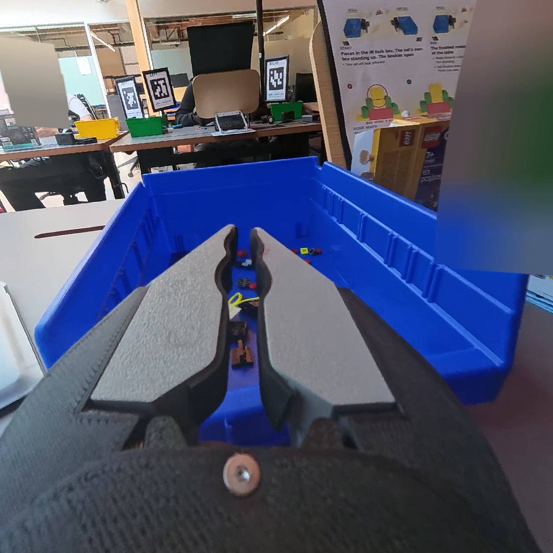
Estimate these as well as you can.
Prompt: Depth comparison between the surface at (44,241) and the surface at (30,411): which is farther?
A) the surface at (30,411) B) the surface at (44,241)
Response: B

Prompt: Depth comparison between the surface at (405,137) and the surface at (524,342): which is farther?
A) the surface at (524,342) B) the surface at (405,137)
Response: B

Prompt: Depth comparison between the surface at (188,132) and the surface at (84,470): which is farther?
A) the surface at (188,132) B) the surface at (84,470)
Response: A

Prompt: What is the depth value of the surface at (317,32)?
A) 0.114 meters B) 0.208 meters C) 0.380 meters D) 0.692 meters
Response: C

